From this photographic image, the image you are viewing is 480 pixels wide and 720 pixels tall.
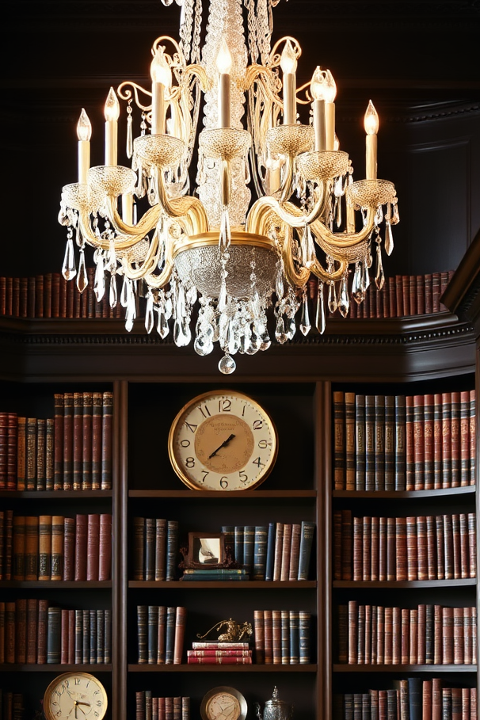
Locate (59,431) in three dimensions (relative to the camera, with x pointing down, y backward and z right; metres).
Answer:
(0.36, -6.59, -0.92)

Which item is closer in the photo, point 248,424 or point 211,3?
point 211,3

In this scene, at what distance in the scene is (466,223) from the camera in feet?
22.4

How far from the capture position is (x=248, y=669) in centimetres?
640

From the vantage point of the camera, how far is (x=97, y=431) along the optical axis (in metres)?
6.59

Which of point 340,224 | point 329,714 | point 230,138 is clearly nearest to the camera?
point 230,138

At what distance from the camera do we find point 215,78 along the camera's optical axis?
12.4 feet

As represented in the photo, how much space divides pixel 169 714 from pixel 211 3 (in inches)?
148

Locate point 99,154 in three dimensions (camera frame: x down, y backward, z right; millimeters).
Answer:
(-1164, -7379, -796)

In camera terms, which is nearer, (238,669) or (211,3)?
(211,3)

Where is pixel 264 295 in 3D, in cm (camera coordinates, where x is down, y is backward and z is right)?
(-19, -384, 7)

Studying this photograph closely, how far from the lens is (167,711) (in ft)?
20.9

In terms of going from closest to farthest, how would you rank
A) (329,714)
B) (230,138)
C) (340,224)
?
1. (230,138)
2. (340,224)
3. (329,714)

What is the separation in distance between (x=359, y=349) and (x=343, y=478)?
2.18ft

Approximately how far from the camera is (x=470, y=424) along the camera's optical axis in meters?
6.47

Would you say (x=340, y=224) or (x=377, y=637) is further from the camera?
(x=377, y=637)

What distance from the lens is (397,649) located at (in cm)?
645

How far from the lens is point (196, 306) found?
24.2 ft

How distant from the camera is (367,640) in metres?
6.46

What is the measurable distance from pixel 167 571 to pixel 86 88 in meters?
2.44

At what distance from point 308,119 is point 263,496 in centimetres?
191

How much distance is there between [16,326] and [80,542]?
114cm

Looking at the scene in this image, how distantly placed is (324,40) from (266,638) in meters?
3.00
